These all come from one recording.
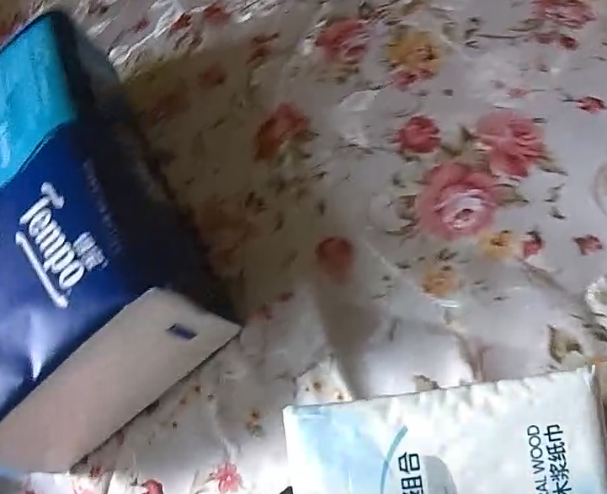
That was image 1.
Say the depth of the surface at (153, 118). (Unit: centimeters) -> roughly 26.9 centimeters
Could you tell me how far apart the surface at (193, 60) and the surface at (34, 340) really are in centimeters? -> roughly 15.6 centimeters
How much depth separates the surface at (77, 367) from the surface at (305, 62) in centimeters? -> roughly 7.9 centimeters
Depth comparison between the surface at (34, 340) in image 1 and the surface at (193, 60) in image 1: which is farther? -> the surface at (193, 60) in image 1
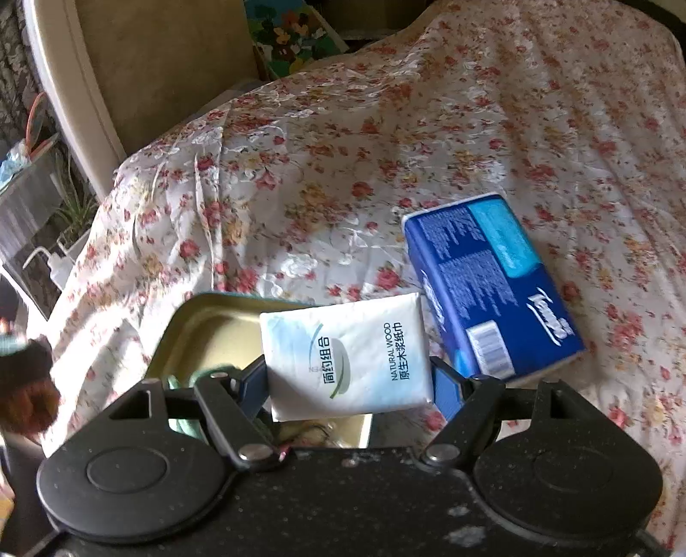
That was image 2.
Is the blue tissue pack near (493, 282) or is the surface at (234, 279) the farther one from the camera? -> the surface at (234, 279)
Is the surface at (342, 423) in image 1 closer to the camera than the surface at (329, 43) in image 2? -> yes
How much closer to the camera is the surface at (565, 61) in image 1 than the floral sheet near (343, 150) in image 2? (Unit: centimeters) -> 14.2 centimeters
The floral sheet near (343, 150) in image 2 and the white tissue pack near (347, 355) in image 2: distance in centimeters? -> roughly 29.9 centimeters
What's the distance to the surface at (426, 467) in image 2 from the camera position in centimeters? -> roughly 5.3 centimeters
